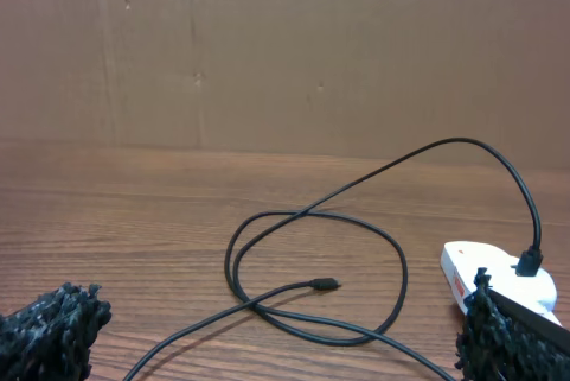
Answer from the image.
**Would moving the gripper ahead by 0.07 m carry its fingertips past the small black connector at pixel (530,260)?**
nope

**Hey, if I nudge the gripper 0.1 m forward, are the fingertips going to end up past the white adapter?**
nope

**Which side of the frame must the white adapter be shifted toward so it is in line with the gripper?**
left

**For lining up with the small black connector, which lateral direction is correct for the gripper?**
right

